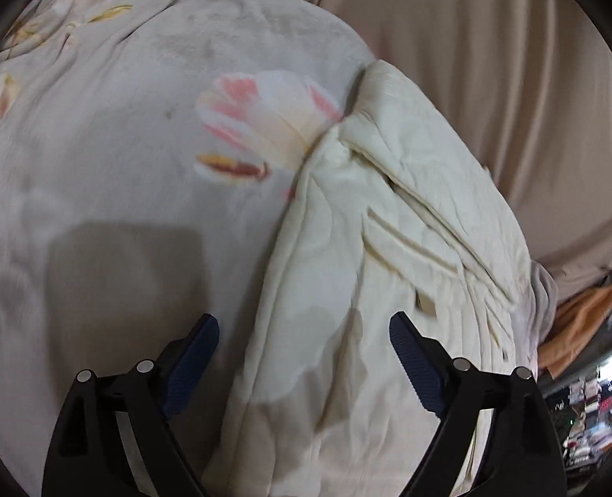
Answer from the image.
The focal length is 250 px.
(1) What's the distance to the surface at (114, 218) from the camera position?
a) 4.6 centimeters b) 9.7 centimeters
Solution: b
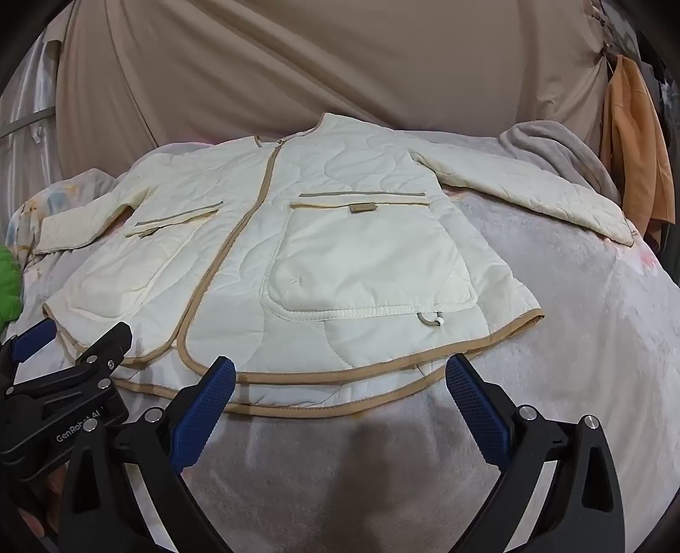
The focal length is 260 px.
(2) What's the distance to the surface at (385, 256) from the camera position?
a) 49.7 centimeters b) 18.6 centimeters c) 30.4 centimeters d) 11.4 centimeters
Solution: b
